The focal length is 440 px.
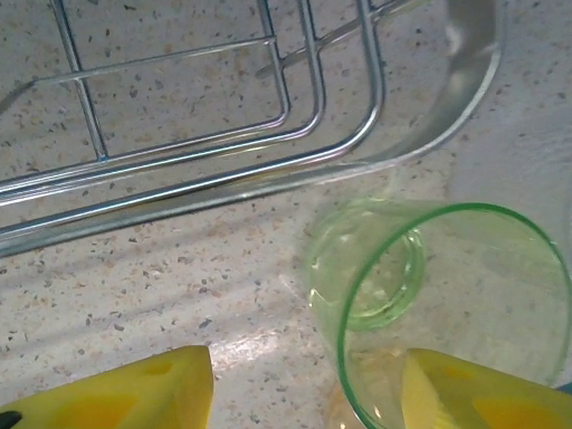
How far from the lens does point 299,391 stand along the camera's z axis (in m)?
0.20

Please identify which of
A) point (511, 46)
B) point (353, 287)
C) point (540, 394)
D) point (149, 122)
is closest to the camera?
point (540, 394)

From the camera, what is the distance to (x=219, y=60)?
0.553ft

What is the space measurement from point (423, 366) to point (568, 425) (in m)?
0.02

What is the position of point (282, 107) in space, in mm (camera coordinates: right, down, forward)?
(-2, -43, 176)

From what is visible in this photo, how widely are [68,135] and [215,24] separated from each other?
2.71 inches

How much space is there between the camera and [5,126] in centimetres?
15.7

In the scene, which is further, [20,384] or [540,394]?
[20,384]

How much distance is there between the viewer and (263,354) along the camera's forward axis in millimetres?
190

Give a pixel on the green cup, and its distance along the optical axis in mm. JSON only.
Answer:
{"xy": [467, 279], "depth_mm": 204}

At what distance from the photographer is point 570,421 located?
0.06 metres

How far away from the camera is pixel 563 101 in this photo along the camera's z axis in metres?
0.20

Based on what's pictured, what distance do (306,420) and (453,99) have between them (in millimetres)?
170

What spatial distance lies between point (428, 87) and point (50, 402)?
0.579 ft

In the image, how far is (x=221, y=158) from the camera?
6.86 inches

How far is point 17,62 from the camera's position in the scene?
0.15 meters

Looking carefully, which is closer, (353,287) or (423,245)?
(353,287)

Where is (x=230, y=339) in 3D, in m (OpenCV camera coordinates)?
(-0.023, 0.053, 0.186)
